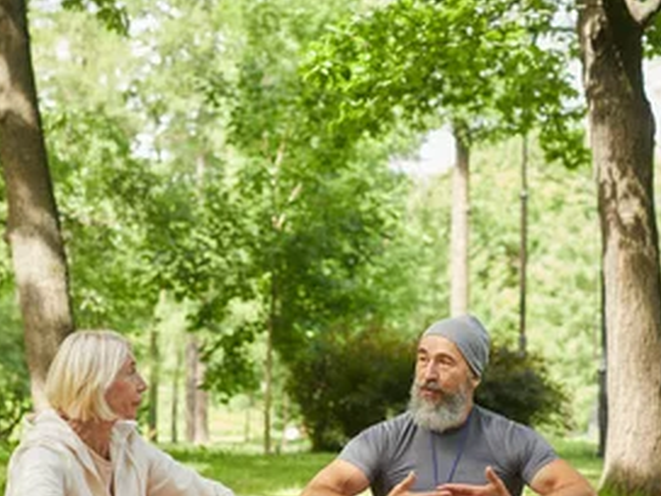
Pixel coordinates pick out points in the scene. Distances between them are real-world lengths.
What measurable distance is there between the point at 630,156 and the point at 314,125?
628 centimetres

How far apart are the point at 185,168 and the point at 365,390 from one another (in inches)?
768

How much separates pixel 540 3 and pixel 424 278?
38.1 metres

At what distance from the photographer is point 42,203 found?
45.9 feet

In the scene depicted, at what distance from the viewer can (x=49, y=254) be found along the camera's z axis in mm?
13896

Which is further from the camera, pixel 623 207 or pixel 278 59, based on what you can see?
pixel 278 59

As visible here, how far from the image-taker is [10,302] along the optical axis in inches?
1257

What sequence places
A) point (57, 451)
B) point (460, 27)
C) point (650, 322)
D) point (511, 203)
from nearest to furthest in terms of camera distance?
point (57, 451) → point (650, 322) → point (460, 27) → point (511, 203)

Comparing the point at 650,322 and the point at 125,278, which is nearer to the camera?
the point at 650,322

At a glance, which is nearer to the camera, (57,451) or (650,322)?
(57,451)

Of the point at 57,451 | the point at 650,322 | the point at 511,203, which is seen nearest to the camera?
the point at 57,451

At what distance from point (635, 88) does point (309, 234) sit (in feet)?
57.1

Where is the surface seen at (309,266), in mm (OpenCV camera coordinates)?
(-409, 365, 32132)

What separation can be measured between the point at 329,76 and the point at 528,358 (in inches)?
450

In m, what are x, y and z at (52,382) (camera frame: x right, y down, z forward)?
(-1.12, 0.54, 6.52)

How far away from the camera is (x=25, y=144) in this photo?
1421 cm

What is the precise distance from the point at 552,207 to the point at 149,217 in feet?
87.8

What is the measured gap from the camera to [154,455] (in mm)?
6806

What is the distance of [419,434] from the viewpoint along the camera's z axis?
7160mm

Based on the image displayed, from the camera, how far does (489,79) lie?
1852cm

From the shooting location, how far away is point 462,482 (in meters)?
7.01

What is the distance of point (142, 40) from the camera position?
45340 mm

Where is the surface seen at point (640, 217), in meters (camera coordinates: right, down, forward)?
(2.87, -0.28, 14.74)
